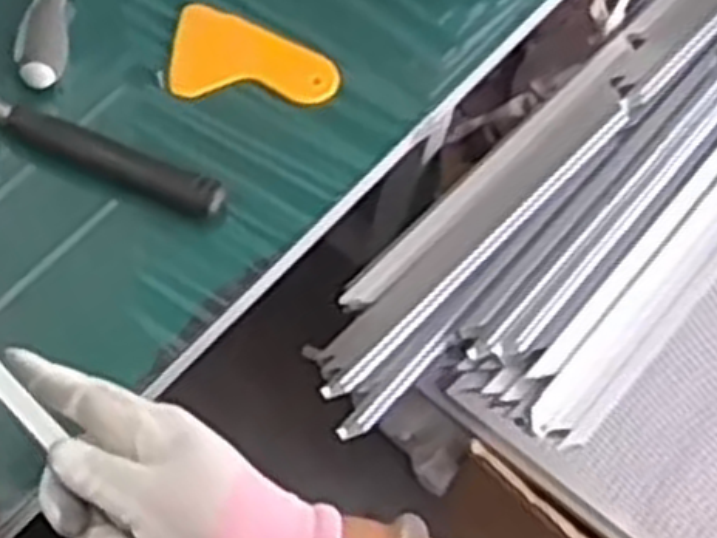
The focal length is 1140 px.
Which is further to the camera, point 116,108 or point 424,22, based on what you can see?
point 116,108

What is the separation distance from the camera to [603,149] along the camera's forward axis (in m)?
0.910

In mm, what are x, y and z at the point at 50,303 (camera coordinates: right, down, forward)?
(-321, 35, 1164)

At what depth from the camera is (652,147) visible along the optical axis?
0.923 metres

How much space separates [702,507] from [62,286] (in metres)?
0.638

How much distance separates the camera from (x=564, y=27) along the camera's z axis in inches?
53.82

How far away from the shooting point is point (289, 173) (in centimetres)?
104.5

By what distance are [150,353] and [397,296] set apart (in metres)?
0.480

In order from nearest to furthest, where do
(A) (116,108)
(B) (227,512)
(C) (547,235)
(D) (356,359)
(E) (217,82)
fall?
(B) (227,512)
(E) (217,82)
(D) (356,359)
(C) (547,235)
(A) (116,108)

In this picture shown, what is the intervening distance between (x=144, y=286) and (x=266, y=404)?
23.6 centimetres

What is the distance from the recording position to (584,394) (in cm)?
81.0

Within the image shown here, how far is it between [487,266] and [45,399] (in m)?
0.407

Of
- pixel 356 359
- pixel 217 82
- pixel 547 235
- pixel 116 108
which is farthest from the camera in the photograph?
pixel 116 108

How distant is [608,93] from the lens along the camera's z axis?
921 millimetres

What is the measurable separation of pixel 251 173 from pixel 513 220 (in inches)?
12.59

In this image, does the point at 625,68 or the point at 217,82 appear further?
the point at 625,68

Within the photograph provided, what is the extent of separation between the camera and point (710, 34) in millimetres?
954

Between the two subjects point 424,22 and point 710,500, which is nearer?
point 424,22

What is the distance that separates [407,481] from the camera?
1342 millimetres

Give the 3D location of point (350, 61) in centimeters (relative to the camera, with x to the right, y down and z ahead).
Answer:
(-0.8, -15.9, 89.8)

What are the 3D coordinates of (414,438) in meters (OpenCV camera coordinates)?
(0.064, 0.197, 1.344)

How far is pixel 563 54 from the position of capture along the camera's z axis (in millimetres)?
1366

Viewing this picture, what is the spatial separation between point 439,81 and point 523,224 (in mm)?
120
